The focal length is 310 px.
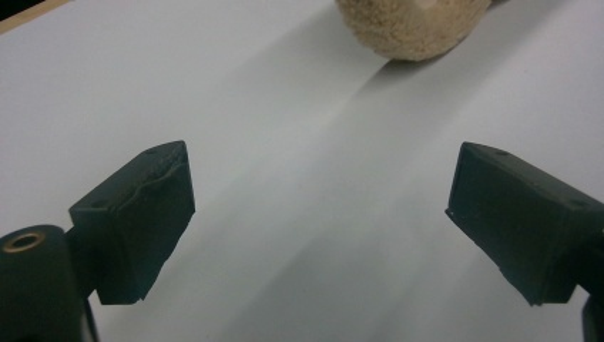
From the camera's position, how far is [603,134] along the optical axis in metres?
0.142

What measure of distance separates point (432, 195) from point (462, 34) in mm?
109

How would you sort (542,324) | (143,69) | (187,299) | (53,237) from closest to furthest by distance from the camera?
1. (53,237)
2. (542,324)
3. (187,299)
4. (143,69)

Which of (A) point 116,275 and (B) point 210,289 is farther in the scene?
(B) point 210,289

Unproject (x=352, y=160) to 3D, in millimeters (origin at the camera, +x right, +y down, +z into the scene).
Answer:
(26, -5, 154)

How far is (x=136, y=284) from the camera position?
0.070 metres

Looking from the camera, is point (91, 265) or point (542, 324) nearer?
point (91, 265)

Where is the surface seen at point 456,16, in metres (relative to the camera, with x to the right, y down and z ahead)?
(0.086, -0.085, 0.168)

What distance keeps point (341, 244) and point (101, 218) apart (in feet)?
0.300

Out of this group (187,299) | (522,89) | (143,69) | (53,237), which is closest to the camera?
(53,237)

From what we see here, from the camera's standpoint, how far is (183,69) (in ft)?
0.715

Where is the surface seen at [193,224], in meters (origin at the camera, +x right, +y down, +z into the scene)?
(-0.051, 0.026, 0.145)

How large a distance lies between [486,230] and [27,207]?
8.38 inches

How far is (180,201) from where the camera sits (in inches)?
3.51

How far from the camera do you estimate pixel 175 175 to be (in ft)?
0.285

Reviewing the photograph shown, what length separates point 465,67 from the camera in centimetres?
18.1

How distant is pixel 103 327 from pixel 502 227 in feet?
0.488

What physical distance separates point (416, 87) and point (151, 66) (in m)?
0.185

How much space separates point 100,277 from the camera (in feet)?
0.222

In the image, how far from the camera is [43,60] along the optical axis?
0.250 meters

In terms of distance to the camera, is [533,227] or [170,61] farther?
[170,61]

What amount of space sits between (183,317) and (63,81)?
21.0 centimetres

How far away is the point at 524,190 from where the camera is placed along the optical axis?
0.072m
